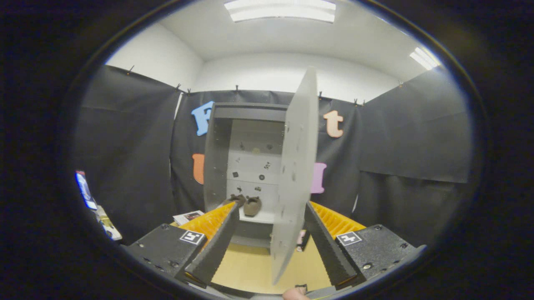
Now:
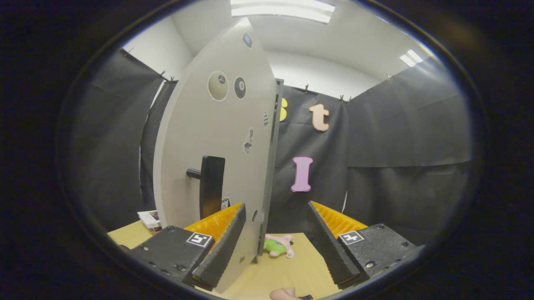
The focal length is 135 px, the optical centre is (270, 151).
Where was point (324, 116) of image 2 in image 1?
[338, 122]
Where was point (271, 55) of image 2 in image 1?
[283, 58]
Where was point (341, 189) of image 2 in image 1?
[352, 191]
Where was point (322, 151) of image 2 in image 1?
[336, 156]
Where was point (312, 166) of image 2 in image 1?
[326, 171]
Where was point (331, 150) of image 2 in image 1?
[345, 155]
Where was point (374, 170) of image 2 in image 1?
[383, 176]
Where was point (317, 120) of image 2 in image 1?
[331, 127]
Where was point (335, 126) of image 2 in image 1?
[349, 131]
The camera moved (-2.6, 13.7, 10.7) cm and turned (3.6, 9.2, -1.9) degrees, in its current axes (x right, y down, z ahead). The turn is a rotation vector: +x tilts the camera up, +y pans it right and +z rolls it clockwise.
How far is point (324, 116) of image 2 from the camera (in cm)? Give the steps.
In image 1: (338, 122)
Lens distortion: too large to triangulate
Depth by eye ≈ 103.2 cm
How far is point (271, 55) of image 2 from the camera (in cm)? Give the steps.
In image 1: (283, 58)
Lens distortion: too large to triangulate
Depth by eye ≈ 132.1 cm
